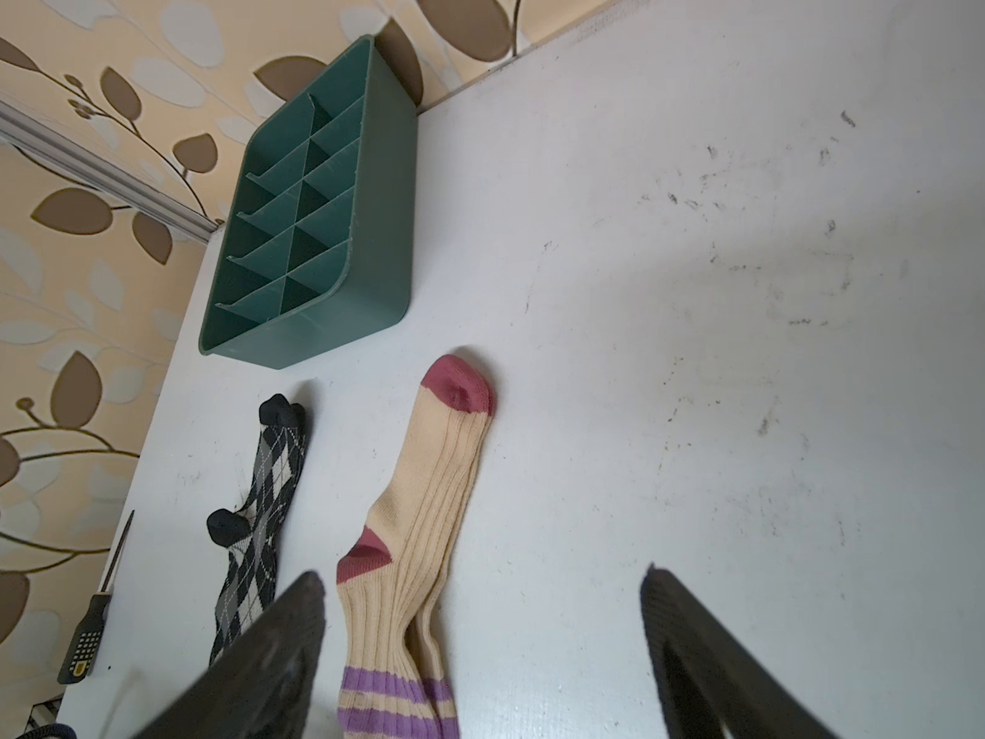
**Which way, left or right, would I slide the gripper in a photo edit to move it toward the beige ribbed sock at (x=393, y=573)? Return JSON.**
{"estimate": "left"}

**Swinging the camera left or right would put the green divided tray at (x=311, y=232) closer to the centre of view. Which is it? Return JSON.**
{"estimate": "left"}

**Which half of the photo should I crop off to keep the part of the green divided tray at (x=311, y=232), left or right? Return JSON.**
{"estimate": "right"}

